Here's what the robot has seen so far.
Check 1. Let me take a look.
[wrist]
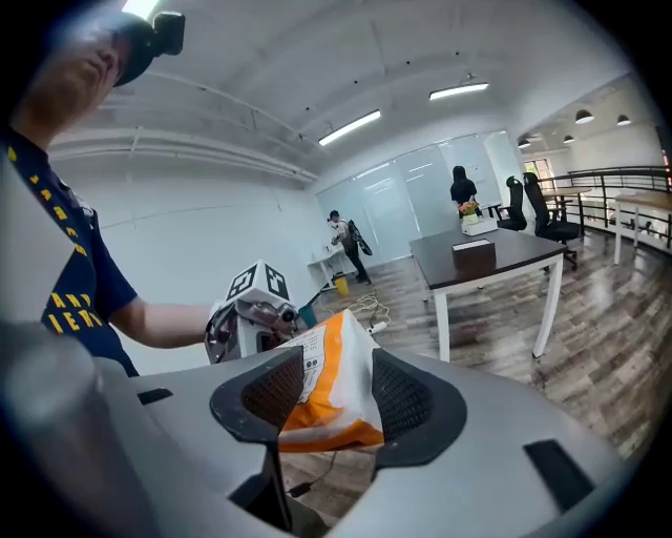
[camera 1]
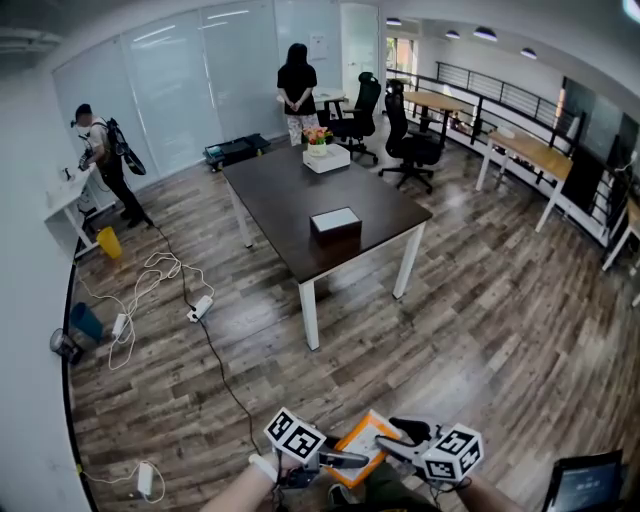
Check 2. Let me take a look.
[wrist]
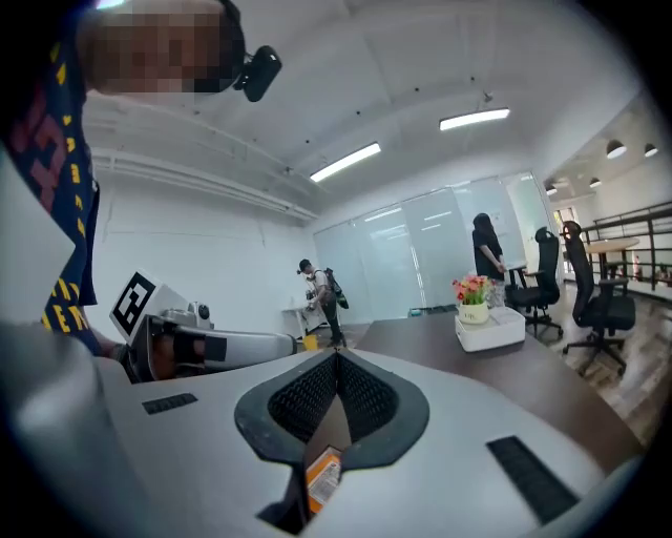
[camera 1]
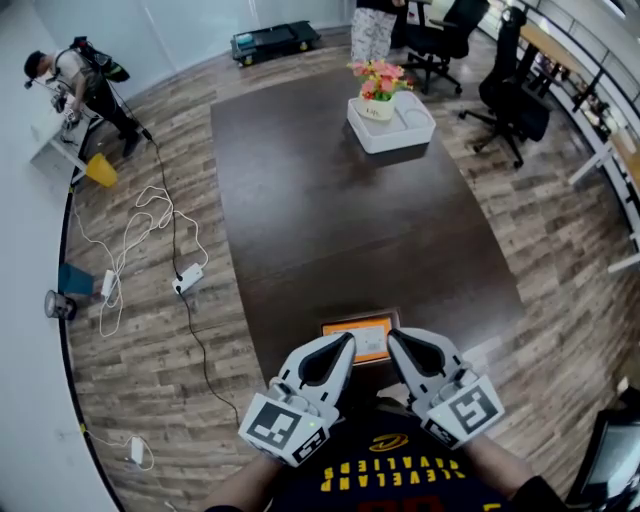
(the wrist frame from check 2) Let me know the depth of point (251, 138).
~1.97 m

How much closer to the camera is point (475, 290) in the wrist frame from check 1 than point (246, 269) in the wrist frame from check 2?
0.89 m

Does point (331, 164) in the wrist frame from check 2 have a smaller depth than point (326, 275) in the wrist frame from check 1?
yes

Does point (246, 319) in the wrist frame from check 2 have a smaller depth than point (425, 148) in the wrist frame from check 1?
yes

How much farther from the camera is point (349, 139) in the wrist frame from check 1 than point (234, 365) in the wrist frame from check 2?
2.98 m

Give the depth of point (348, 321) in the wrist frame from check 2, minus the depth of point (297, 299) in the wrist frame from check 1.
0.80 m

